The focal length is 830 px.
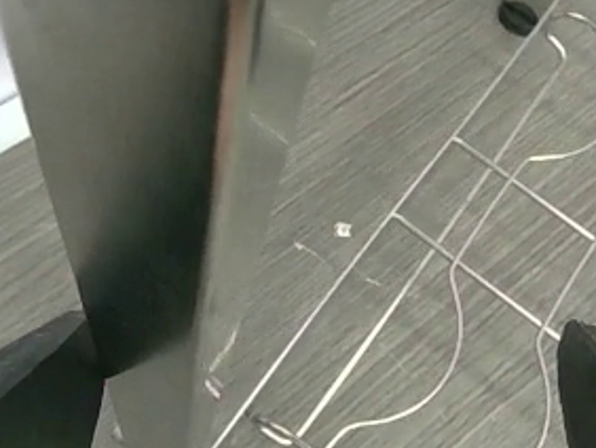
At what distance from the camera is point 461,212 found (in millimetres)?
344

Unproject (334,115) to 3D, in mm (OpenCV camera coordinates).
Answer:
(16, -46, 356)

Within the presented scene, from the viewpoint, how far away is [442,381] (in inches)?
12.39

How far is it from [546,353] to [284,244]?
11.3cm

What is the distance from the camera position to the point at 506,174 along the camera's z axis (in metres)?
0.35

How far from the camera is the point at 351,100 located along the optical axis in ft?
1.18

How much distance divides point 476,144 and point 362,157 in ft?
0.17

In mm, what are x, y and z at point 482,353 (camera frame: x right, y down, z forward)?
(73, 51, 321)

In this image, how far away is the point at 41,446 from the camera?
0.12m

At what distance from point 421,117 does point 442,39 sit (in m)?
0.04

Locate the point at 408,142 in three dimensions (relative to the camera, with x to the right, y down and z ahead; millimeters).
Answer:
(48, -35, 355)

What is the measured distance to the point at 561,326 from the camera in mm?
330

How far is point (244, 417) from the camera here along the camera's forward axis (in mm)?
302

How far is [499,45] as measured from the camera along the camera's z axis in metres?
0.38

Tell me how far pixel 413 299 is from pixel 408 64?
11.0 centimetres

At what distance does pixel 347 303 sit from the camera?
0.32m

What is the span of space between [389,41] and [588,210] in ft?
0.38
